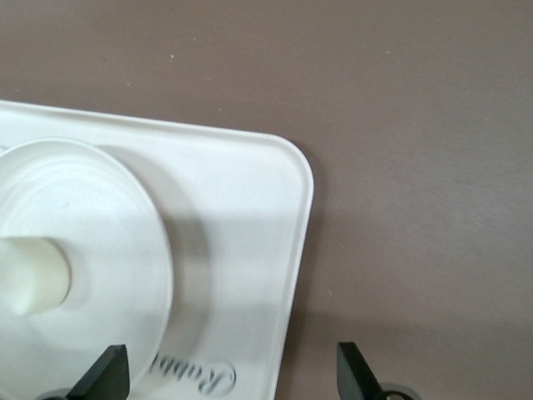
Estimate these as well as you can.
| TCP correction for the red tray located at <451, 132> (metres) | not in the image |
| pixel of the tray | <235, 238> |
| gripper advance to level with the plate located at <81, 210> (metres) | 0.117 |
